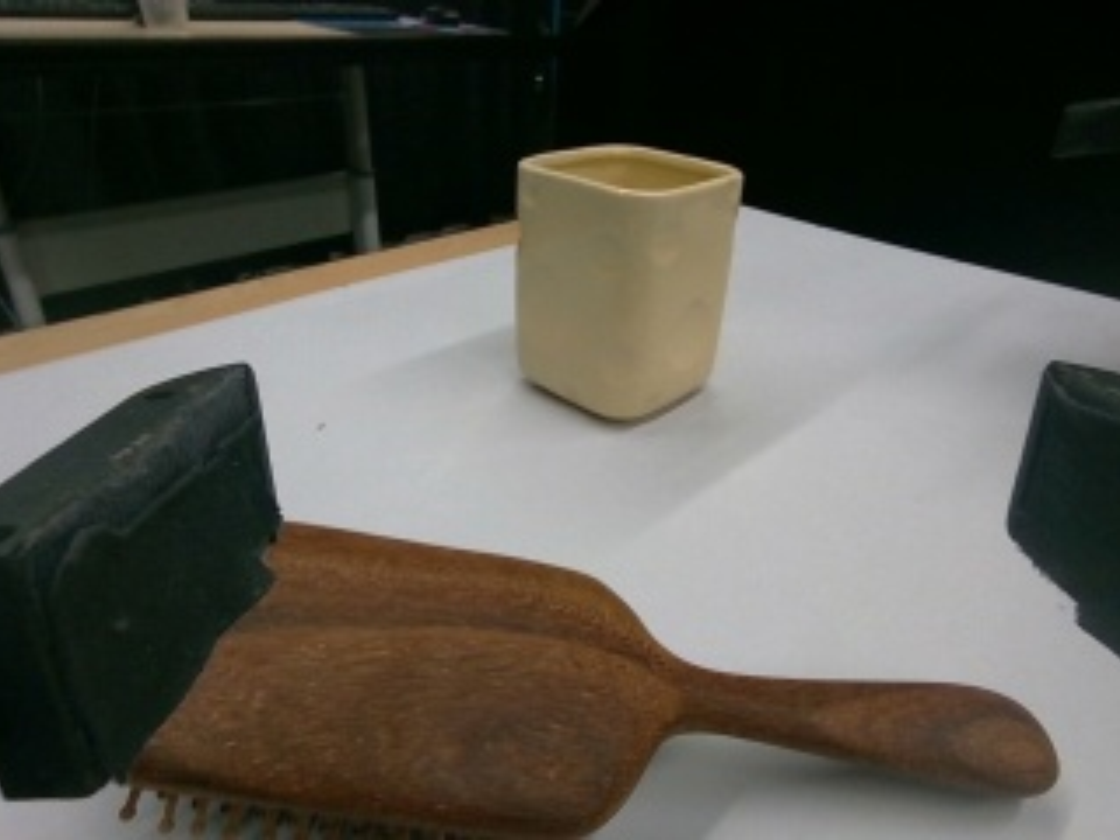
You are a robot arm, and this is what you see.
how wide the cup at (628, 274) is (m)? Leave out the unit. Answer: 0.098
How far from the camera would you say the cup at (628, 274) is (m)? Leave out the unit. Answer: 0.318
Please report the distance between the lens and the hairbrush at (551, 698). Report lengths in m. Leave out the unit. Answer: 0.177
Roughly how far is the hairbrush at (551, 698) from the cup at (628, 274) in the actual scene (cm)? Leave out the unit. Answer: 19.1
